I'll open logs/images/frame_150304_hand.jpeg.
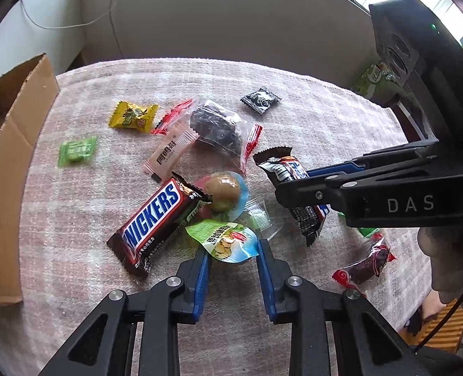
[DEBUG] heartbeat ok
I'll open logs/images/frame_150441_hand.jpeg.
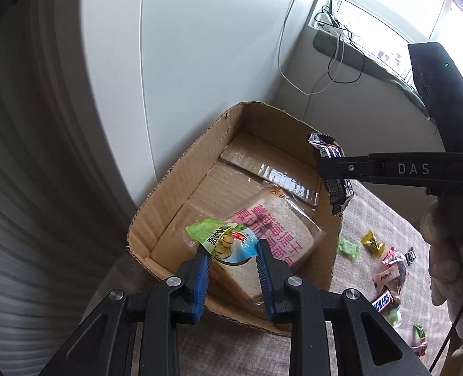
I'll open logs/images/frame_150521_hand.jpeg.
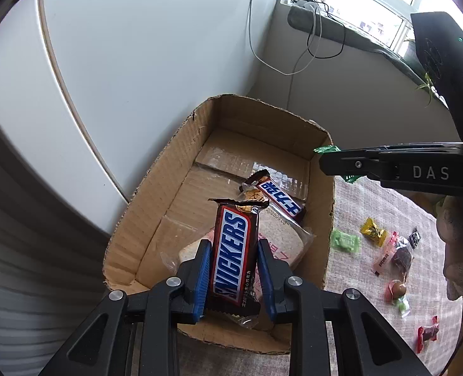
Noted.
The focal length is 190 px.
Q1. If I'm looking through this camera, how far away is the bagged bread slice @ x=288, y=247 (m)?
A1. about 0.159 m

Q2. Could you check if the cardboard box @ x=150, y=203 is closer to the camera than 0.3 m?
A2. yes

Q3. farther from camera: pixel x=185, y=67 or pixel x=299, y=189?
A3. pixel x=299, y=189

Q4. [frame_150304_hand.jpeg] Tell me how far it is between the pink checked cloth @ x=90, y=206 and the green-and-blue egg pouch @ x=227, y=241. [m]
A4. about 0.110 m

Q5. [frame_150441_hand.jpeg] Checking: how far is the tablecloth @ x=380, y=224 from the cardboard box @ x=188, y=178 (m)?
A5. about 0.333 m

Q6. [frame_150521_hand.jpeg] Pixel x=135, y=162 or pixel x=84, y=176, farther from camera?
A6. pixel x=135, y=162

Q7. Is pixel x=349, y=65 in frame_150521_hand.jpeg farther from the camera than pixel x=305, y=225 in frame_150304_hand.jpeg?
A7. yes

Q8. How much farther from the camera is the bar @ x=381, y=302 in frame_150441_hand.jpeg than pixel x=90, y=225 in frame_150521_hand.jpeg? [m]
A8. 0.059 m

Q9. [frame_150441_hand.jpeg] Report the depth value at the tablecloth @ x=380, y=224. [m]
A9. about 0.272 m

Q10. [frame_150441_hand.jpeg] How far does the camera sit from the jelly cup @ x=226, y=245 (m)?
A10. about 0.105 m

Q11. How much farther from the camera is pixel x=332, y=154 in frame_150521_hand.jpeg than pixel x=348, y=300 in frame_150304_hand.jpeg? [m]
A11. 0.074 m

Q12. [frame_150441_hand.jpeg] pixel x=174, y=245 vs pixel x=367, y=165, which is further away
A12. pixel x=174, y=245

